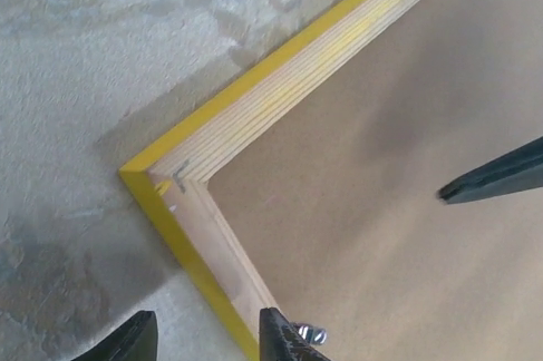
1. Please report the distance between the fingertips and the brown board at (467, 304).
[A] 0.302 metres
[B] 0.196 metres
B
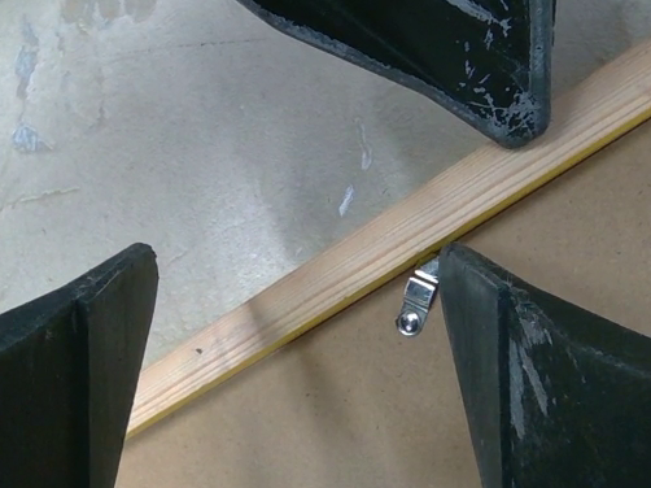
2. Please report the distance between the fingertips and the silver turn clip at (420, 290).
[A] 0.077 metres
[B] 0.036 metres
B
